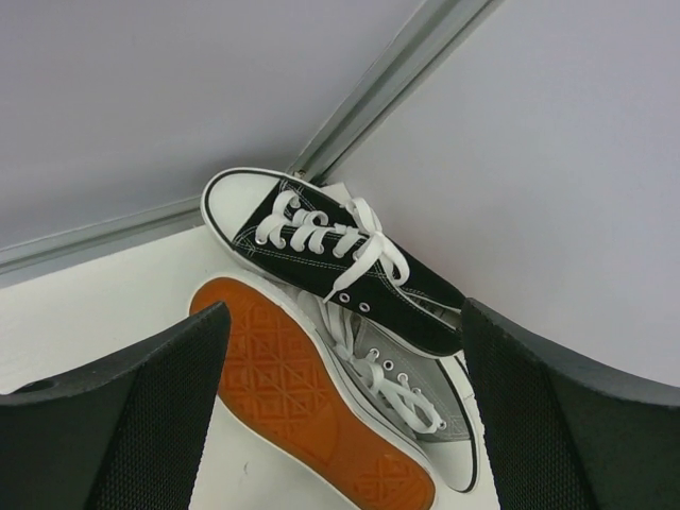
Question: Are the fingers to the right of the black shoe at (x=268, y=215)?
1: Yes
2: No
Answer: 1

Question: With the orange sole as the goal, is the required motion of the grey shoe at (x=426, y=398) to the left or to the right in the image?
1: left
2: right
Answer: 1

